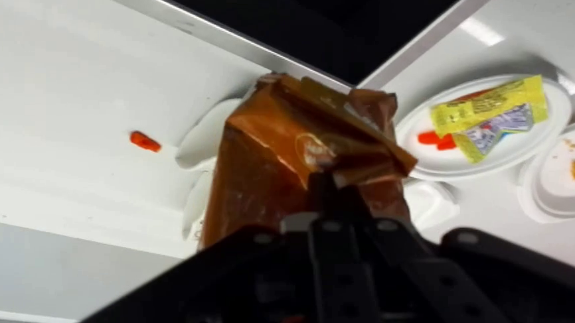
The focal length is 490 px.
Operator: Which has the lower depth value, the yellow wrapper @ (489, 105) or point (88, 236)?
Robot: yellow wrapper @ (489, 105)
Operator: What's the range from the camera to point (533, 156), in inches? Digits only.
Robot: 18.9
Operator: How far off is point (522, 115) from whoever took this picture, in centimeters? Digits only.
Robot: 42.5
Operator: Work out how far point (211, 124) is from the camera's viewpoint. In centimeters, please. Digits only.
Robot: 39.4
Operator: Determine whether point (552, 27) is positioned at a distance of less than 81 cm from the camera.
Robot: Yes.
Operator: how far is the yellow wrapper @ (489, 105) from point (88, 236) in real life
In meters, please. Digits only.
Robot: 0.444
